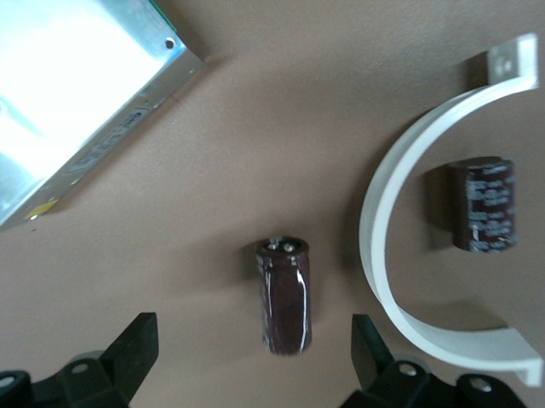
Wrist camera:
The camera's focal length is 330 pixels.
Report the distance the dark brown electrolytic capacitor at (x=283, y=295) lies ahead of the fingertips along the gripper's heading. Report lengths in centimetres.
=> 1.3 centimetres.
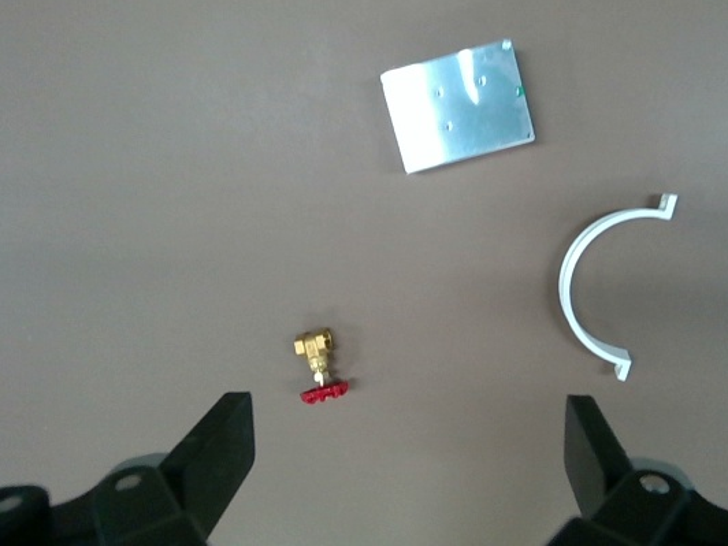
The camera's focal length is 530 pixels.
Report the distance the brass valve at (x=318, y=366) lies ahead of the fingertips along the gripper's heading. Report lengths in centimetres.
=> 39.8 centimetres.
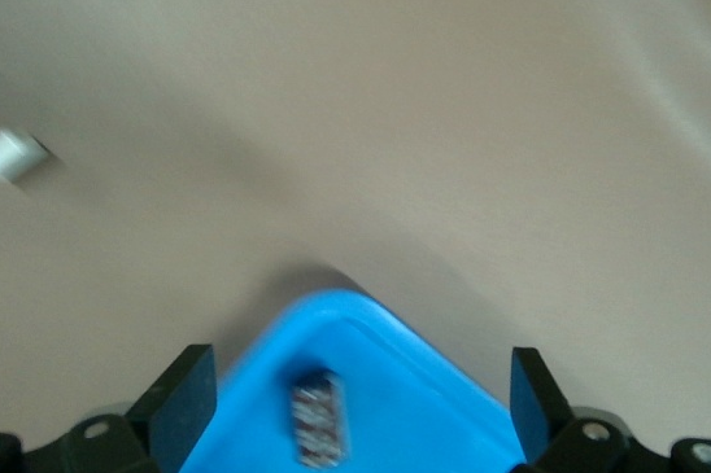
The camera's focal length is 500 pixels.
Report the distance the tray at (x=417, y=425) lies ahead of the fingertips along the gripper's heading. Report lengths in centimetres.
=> 14.6 centimetres.
